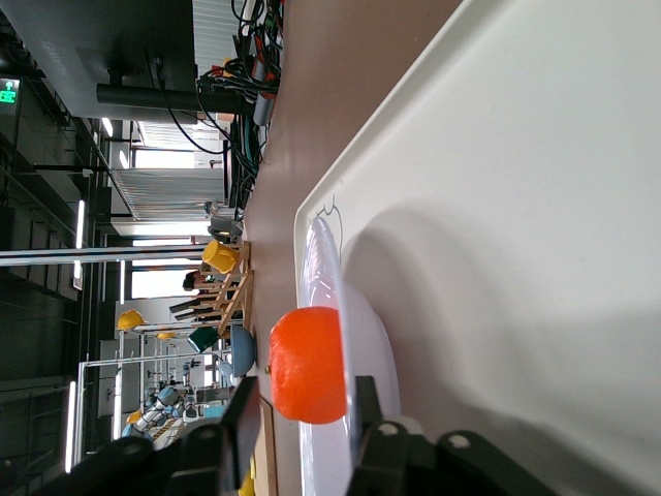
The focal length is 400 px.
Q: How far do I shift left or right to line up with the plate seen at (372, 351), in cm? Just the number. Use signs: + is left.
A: -2.9
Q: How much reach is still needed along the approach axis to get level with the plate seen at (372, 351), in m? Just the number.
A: 0.021
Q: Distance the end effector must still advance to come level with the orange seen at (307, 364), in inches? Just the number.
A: 1.5
